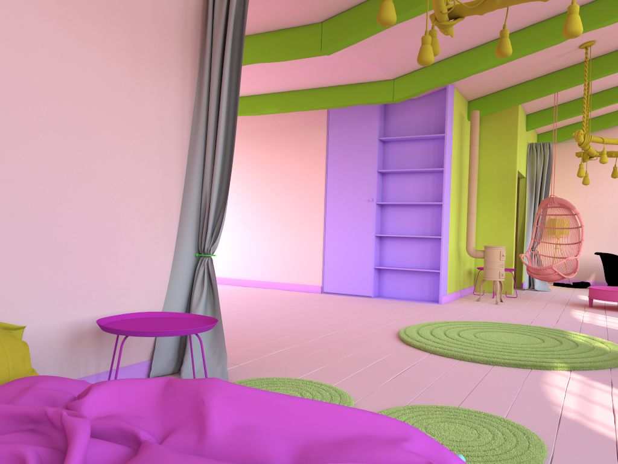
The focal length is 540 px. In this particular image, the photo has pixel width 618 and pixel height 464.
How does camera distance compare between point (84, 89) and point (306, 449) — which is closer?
point (306, 449)

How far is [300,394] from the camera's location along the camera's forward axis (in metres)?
2.98

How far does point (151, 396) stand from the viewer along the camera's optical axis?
61.6 inches

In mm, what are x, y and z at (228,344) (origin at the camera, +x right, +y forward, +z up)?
(-656, 4356, -861)

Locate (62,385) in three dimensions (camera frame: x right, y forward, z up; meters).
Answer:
(-0.81, 1.76, -0.49)

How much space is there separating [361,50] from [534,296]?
5.31 m

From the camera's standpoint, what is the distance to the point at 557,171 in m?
11.6

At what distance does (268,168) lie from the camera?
8730 millimetres

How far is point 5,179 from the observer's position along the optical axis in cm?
246

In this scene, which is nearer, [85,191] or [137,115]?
[85,191]

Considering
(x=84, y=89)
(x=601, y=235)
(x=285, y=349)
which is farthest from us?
(x=601, y=235)

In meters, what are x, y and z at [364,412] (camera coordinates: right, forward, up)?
(0.15, 1.45, -0.47)

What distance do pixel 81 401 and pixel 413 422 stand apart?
64.1 inches

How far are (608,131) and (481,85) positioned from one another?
506 cm

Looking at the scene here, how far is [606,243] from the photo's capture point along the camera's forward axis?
11182mm

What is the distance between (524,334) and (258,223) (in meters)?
4.90

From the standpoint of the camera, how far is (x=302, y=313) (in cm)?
617

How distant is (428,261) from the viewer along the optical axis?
769 centimetres

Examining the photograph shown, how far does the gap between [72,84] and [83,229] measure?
751mm

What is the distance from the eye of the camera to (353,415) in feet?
4.72

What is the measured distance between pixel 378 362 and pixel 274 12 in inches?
128

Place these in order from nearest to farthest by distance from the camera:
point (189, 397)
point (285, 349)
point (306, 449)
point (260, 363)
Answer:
point (306, 449)
point (189, 397)
point (260, 363)
point (285, 349)

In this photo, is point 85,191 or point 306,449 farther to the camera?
point 85,191
